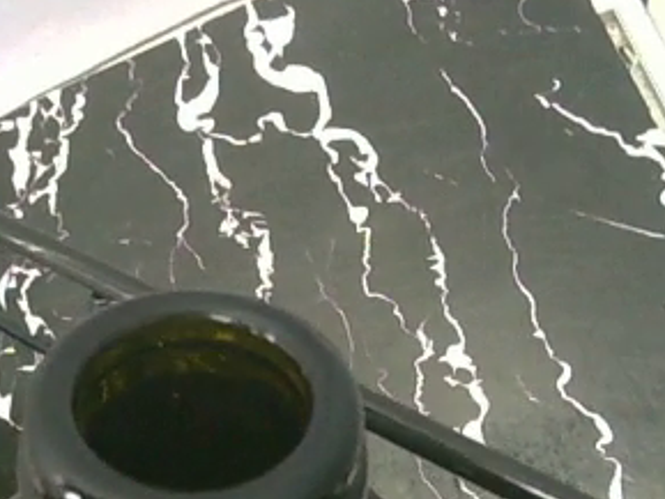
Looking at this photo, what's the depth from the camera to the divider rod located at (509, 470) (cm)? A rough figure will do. about 11 centimetres
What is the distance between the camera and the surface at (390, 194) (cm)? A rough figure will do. about 36 centimetres
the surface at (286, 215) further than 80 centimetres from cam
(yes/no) no
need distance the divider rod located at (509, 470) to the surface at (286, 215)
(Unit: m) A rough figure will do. about 0.26 metres
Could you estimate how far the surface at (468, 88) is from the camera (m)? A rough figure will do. about 0.37 metres
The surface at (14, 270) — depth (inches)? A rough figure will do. about 15 inches
